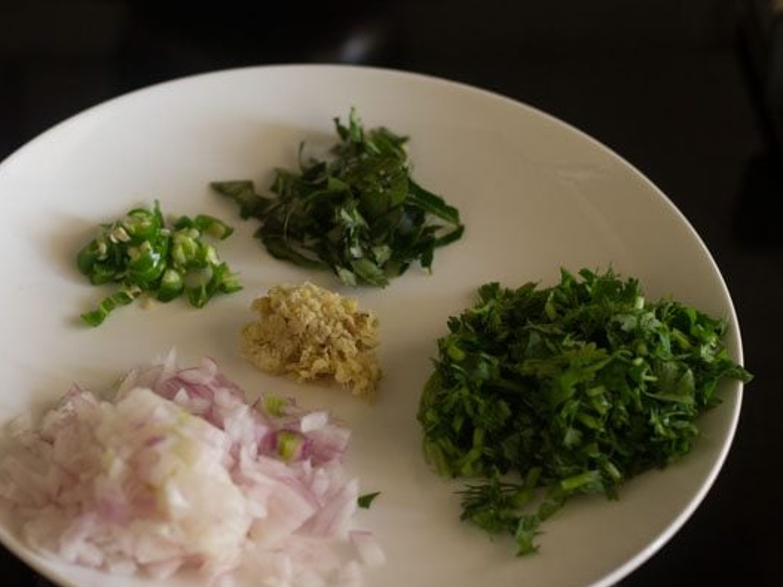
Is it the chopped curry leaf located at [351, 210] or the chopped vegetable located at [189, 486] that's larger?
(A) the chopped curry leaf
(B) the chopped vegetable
B

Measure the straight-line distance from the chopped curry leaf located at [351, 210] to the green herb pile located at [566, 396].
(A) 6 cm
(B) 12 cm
B

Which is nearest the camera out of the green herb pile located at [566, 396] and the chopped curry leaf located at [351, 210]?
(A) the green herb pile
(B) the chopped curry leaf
A

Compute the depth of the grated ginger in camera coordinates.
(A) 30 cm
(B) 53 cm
B

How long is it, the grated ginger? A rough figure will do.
4 cm

